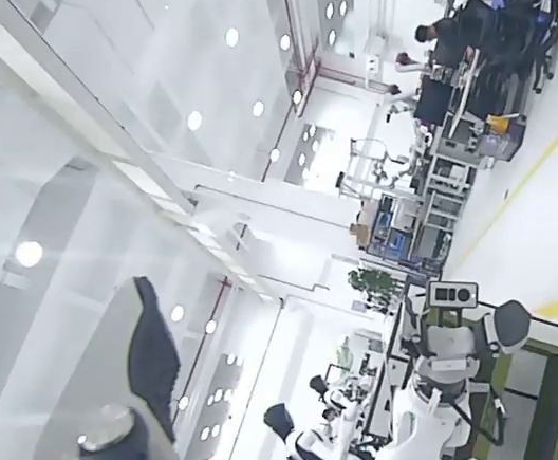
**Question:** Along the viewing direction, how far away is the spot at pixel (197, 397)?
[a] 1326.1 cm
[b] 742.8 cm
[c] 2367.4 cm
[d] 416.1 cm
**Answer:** b

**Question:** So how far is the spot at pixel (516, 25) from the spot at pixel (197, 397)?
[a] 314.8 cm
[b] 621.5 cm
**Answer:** b

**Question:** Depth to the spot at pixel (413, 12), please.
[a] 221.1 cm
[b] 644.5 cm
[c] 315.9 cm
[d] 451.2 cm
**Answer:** b

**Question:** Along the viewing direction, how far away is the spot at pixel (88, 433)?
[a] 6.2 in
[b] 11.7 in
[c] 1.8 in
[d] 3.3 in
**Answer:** d

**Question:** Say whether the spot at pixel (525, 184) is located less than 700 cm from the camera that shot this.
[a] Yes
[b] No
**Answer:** a

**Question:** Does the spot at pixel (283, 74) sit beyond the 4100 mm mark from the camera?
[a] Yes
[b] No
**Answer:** a

